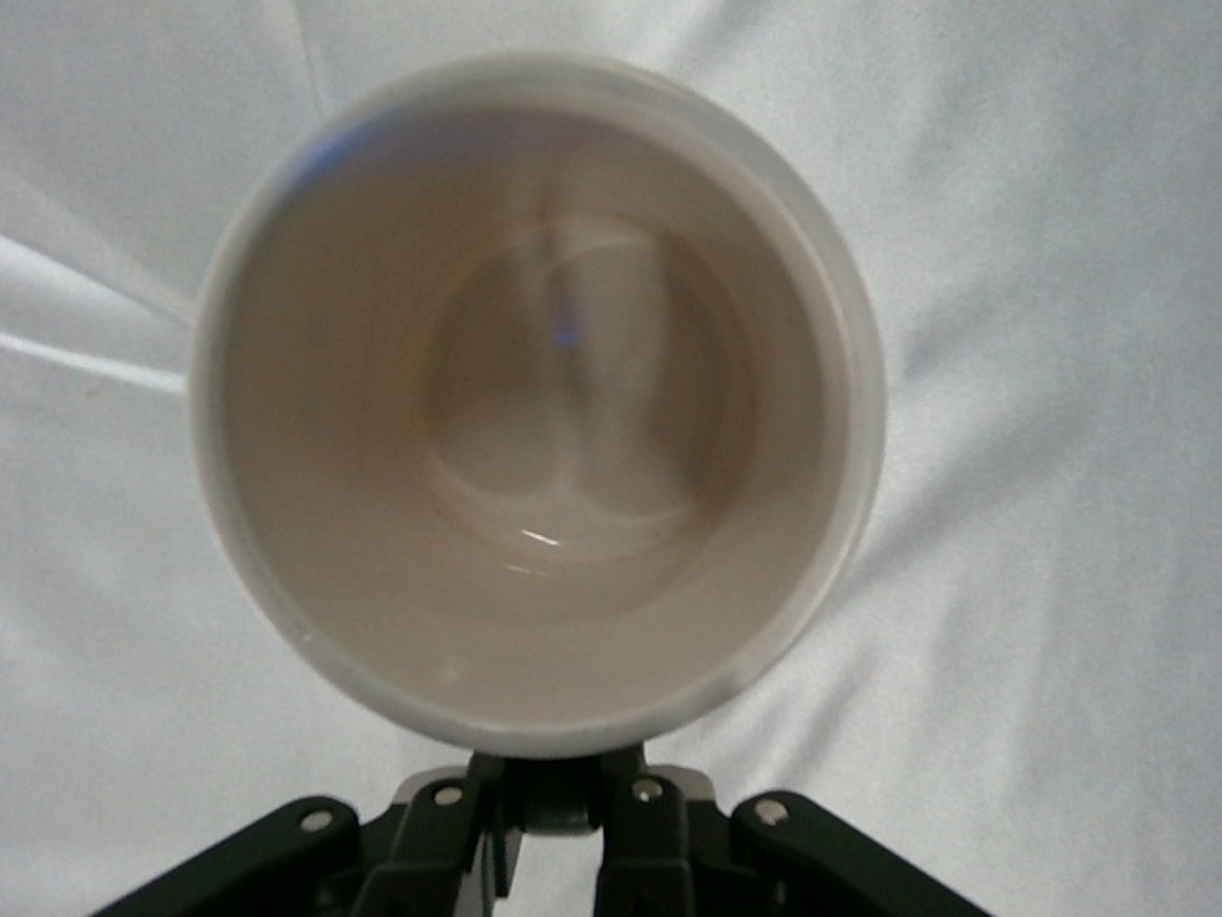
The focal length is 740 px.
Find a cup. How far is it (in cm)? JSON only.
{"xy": [537, 363], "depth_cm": 17.6}
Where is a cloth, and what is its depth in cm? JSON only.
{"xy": [999, 696], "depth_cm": 21.5}
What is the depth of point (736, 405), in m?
0.17
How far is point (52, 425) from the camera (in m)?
0.20
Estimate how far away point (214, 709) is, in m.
0.21
